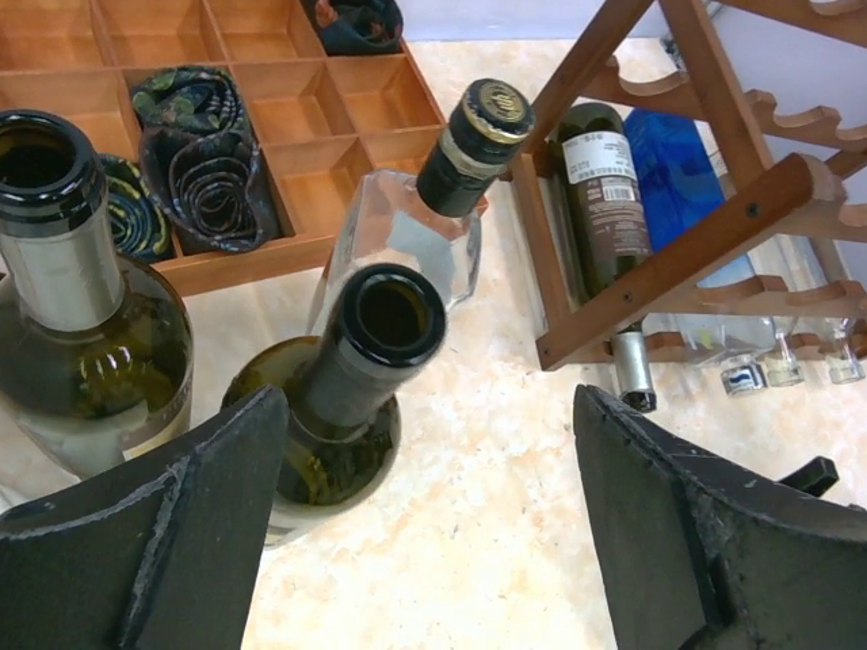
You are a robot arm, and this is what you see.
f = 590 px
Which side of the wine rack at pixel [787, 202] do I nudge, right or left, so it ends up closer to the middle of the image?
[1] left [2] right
[2] right

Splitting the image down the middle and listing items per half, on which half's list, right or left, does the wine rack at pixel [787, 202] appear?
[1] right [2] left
[1] right

